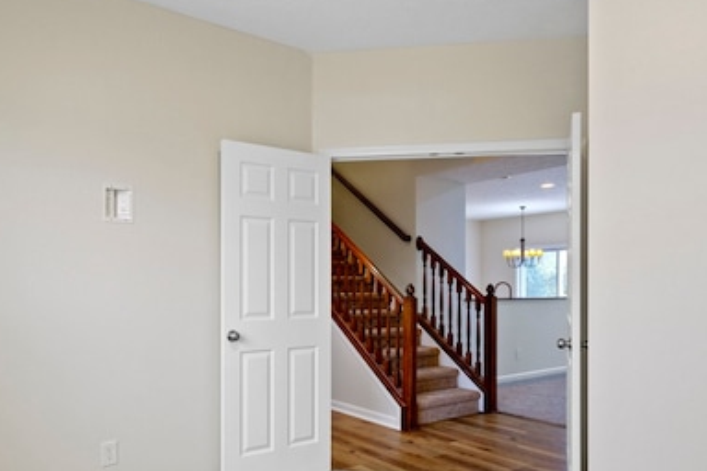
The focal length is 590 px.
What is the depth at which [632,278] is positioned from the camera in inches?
91.8

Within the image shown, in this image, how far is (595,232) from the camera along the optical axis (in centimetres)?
248

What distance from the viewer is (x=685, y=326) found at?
2.15m

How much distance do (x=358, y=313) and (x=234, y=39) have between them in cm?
287

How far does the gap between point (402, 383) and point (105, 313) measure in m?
2.86

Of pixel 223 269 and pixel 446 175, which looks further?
pixel 446 175

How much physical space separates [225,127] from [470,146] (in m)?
1.48

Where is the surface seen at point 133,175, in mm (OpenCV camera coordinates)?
(-1154, -309, 3056)

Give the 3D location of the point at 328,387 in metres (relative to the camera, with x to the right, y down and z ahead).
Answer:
(-0.16, 0.98, 3.73)

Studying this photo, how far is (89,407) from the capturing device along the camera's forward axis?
2827 millimetres

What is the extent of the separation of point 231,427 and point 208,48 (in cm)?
217

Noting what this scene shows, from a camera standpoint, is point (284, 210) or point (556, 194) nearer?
point (284, 210)

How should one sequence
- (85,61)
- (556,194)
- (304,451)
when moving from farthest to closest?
(556,194) > (304,451) > (85,61)

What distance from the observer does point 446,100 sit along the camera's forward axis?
12.2 ft

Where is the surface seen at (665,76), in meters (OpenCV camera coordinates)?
(1.14, -0.58, 2.27)

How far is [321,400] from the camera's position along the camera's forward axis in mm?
3671

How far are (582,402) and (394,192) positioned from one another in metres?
4.19

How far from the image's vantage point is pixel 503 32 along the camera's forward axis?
3569 millimetres

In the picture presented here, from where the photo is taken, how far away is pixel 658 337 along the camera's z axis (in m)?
2.23

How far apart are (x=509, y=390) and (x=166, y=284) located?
184 inches

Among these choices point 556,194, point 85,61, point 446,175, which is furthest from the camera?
point 556,194

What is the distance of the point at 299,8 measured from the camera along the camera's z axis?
324cm

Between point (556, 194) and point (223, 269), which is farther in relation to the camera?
point (556, 194)
